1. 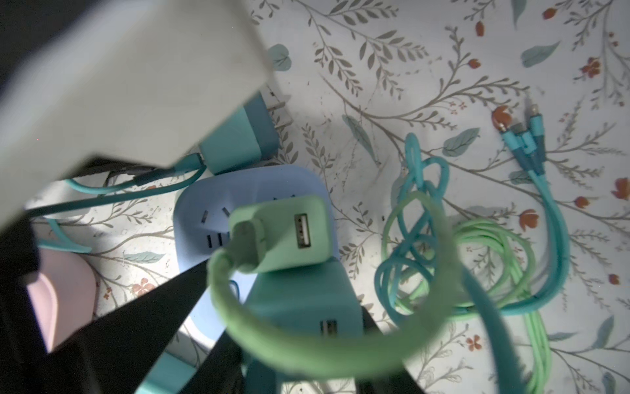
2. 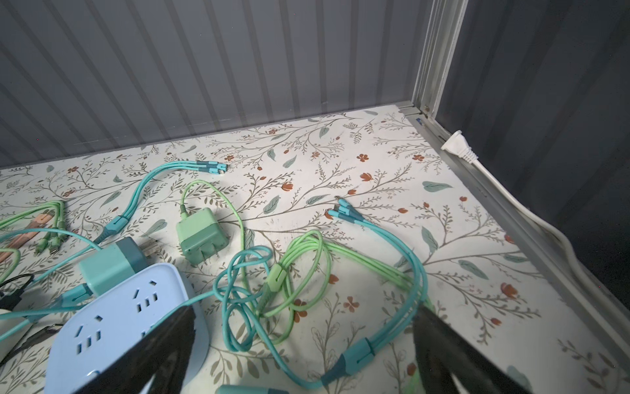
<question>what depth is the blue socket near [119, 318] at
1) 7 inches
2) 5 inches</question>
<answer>1</answer>
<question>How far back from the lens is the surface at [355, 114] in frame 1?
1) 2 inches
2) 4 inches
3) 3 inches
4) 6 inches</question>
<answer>4</answer>
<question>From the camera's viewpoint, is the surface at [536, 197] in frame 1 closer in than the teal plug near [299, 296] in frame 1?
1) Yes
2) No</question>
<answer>2</answer>
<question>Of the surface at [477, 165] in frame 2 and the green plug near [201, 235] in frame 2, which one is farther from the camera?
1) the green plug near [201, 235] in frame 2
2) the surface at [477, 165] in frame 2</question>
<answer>2</answer>
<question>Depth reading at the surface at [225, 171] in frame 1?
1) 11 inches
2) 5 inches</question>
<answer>2</answer>
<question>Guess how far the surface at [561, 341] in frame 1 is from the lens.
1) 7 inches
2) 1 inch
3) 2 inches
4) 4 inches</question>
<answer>1</answer>
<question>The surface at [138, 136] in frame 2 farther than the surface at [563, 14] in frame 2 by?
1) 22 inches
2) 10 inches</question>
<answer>2</answer>
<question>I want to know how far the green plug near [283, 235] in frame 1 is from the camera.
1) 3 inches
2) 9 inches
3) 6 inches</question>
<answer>1</answer>
